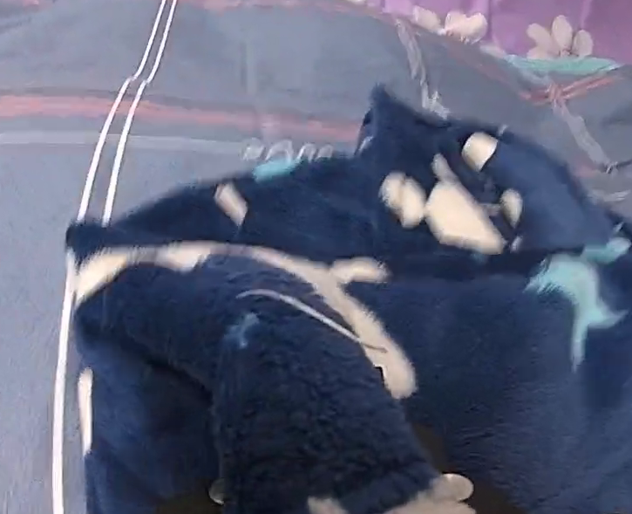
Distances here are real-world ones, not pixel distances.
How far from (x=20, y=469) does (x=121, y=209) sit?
0.478 ft

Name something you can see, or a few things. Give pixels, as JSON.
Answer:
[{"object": "small dark blue fleece garment", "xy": [522, 328]}]

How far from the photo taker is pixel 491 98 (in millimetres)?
692

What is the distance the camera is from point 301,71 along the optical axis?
0.54 metres

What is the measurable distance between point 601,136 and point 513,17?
449mm

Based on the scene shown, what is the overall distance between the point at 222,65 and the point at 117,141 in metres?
0.24

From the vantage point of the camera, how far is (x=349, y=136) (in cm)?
38.4

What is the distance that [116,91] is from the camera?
0.36 m

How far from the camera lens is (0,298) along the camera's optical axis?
0.666 feet

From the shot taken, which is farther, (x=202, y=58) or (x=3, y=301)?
(x=202, y=58)

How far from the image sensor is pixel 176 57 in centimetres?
50.2

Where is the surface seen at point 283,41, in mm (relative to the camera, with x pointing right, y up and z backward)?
(-38, 242, -571)

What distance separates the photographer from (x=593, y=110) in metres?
0.75

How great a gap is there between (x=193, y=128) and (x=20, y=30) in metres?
0.29

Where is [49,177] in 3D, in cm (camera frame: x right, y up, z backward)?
(-14.7, 4.3, -26.8)

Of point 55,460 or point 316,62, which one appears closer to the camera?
point 55,460

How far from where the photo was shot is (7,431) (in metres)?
0.16
